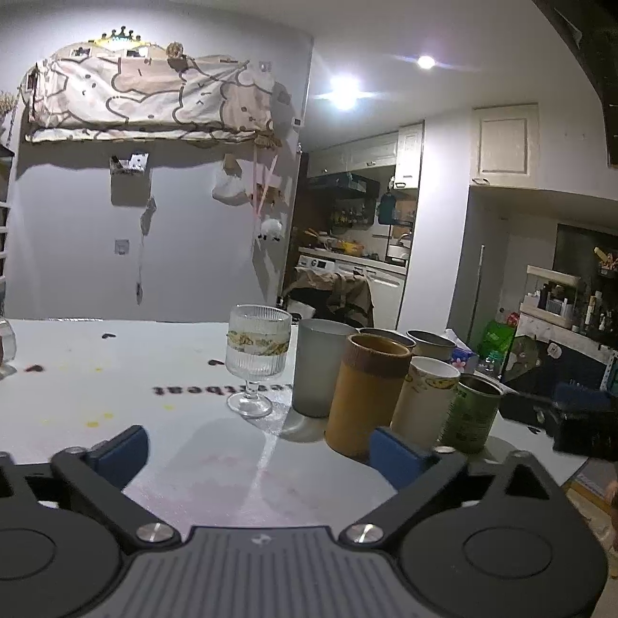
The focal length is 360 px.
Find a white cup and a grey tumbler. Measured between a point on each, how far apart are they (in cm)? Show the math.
White cup: at (425, 398), depth ≈ 34.7 cm
Grey tumbler: at (322, 340), depth ≈ 40.5 cm
Difference in the image plane ≈ 12.2 cm
Depth difference = 40.5 - 34.7 = 5.8 cm
Distance = √(difference in the image plane² + depth difference²) = √(12.2² + 5.8²) = 13.5 cm
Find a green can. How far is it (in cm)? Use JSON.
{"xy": [473, 408], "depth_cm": 36.6}
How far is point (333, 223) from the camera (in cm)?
364.5
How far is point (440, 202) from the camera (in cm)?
181.9
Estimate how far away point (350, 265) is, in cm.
275.6
